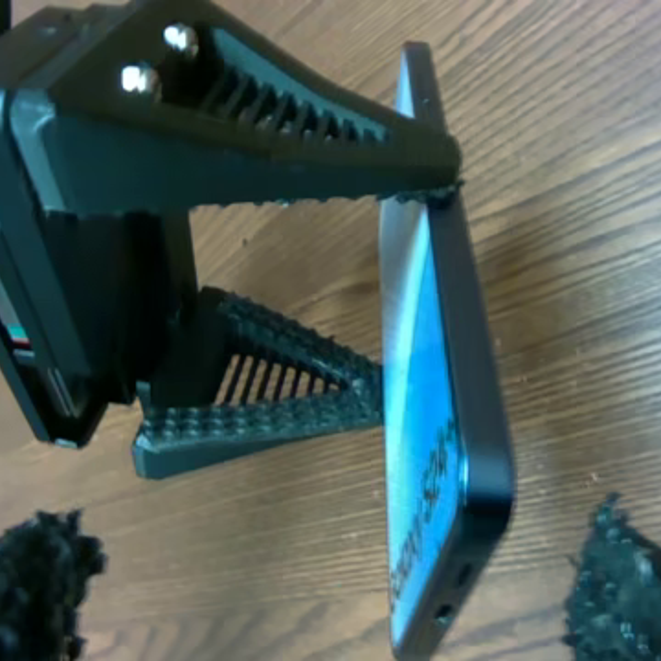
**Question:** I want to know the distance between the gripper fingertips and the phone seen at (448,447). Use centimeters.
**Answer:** approx. 2.5 centimeters

